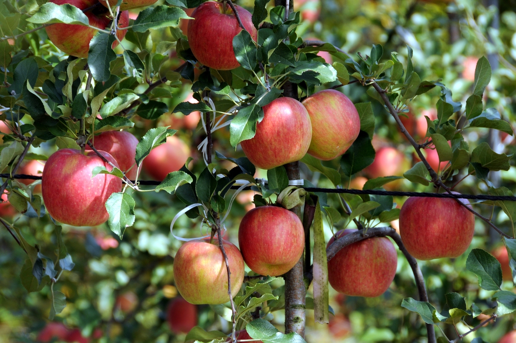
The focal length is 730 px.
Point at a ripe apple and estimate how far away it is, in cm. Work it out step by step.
Position in the image: (77, 187)
Opposite edges: (64, 149), (92, 225)
Size in pixels = √((92 - 64)² + (225 - 149)²) = 81 px
True size ≈ 8.5 cm
Depth = focal length × true size / size in pixels = 730 × 8.5 / 81 = 76.6 cm
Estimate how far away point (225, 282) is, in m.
0.767
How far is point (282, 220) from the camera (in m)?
0.778
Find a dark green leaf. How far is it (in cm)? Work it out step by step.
Position in the image: (158, 17)
Opposite edges: (132, 24), (184, 12)
Size in pixels = √((184 - 132)² + (24 - 12)²) = 53 px
True size ≈ 5.3 cm
Depth = focal length × true size / size in pixels = 730 × 5.3 / 53 = 73.0 cm
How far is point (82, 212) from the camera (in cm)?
76.2
